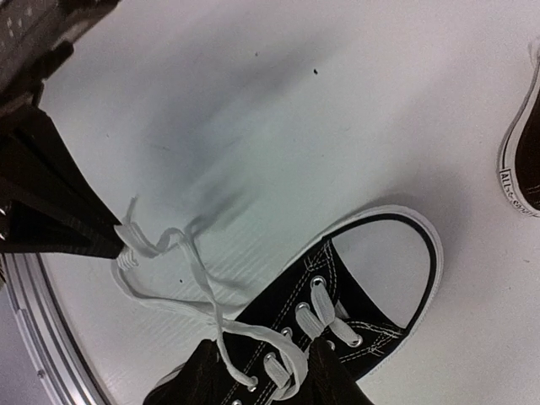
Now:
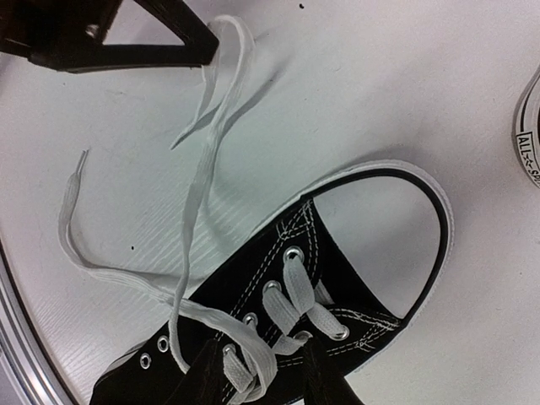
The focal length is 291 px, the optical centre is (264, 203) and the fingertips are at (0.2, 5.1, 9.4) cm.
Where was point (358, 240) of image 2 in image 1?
[367, 268]
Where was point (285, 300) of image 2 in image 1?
[313, 316]
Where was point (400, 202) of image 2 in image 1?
[397, 238]
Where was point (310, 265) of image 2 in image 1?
[331, 289]
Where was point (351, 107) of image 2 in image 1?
[360, 160]
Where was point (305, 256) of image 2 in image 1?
[326, 282]
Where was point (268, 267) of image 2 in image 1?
[299, 292]
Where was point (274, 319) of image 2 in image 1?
[305, 331]
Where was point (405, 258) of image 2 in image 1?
[403, 281]
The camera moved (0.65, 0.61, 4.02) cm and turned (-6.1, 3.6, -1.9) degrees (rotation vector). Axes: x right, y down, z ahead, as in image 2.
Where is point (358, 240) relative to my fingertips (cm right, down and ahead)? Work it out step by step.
In image 1: (367, 268)
Lens distortion: too large to triangulate
Estimated depth ≈ 11.2 cm
Right of the camera ≈ 3.8 cm
Down from the camera ≈ 1.5 cm
Offset = (right, down, depth) − fingertips = (3.8, 1.5, 11.2) − (0.2, 5.1, 9.4) = (3.6, -3.6, 1.8) cm
Between the fingers? no
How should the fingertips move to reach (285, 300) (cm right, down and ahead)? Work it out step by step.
In image 1: (313, 316)
Lens distortion: too large to triangulate
Estimated depth ≈ 11.1 cm
Right of the camera ≈ 0.9 cm
Down from the camera ≈ 3.9 cm
Offset = (right, down, depth) − fingertips = (0.9, 3.9, 11.1) − (0.2, 5.1, 9.4) = (0.7, -1.2, 1.7) cm
Between the fingers? no
